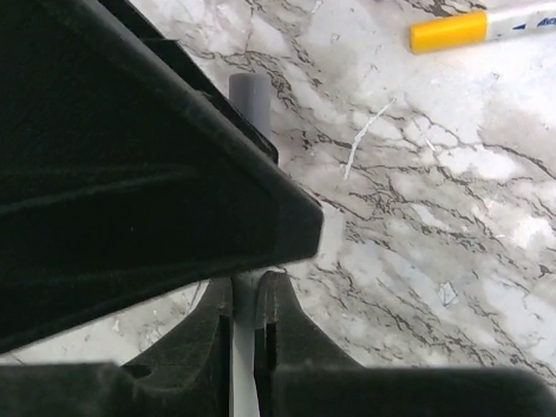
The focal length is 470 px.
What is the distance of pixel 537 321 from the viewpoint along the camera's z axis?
20.9 cm

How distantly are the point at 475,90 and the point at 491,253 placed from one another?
7.4 cm

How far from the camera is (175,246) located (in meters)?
0.087

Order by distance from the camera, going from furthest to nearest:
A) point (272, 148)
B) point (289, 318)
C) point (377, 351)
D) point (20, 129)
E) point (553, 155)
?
point (377, 351) → point (553, 155) → point (272, 148) → point (289, 318) → point (20, 129)

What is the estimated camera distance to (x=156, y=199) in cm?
8.1

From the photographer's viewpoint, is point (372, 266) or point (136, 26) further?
point (372, 266)

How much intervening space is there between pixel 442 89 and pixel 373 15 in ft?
0.150

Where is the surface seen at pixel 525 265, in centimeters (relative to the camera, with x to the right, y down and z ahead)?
(11.2, 2.6, 20.9)

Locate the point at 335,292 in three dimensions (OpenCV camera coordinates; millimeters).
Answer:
(28, 41, 227)

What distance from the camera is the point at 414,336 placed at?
0.221 metres

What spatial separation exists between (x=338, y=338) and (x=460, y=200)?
88mm

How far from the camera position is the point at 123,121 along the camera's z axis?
0.239ft

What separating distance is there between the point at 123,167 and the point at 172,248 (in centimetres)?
1.9

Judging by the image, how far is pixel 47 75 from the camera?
0.216 feet

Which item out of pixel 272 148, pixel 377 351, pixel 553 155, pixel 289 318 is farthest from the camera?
pixel 377 351

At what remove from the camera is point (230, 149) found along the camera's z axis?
8.2 cm

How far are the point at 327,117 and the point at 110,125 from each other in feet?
0.524

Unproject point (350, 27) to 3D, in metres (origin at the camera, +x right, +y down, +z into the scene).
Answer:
(0.033, -0.083, 0.216)

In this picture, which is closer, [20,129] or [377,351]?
[20,129]

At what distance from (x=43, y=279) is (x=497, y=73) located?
19.9 centimetres

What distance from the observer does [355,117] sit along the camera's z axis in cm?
21.9

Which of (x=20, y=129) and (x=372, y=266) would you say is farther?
(x=372, y=266)

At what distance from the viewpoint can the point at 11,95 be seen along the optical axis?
0.214 ft
